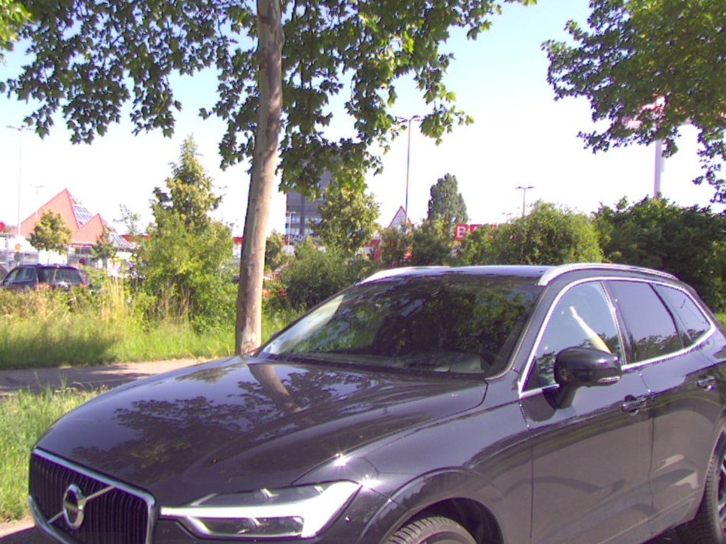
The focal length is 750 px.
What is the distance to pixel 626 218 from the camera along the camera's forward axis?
112ft

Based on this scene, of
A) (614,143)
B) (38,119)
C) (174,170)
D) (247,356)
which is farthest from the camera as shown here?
(174,170)

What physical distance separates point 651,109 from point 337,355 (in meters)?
17.7

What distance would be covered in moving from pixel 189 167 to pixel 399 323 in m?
21.3

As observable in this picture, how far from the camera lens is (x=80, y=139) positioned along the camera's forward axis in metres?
10.2

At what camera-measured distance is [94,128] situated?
10.2 metres

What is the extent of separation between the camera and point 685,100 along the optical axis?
1767 centimetres

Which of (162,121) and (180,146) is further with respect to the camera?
(180,146)

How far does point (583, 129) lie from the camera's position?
19147mm

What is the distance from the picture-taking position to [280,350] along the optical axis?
4.12 m

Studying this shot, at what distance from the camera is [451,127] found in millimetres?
9782

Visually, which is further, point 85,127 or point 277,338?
point 85,127

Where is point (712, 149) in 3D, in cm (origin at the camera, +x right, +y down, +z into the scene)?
(839, -285, 1990)

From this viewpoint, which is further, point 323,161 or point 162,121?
point 323,161

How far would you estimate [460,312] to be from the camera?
4.71 metres

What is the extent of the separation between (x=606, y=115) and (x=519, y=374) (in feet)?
53.5

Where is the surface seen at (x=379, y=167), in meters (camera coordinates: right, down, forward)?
(0.18, -1.29, 9.70)

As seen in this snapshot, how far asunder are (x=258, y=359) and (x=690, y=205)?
33418 millimetres

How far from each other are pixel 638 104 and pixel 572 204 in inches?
341

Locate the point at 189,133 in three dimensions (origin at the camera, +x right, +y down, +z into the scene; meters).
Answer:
(-6.00, -4.63, 25.35)

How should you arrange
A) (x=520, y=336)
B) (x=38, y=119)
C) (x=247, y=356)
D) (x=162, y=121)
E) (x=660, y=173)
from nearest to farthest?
(x=520, y=336), (x=247, y=356), (x=38, y=119), (x=162, y=121), (x=660, y=173)

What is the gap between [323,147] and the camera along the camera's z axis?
1023 cm

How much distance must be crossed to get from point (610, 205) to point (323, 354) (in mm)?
31848
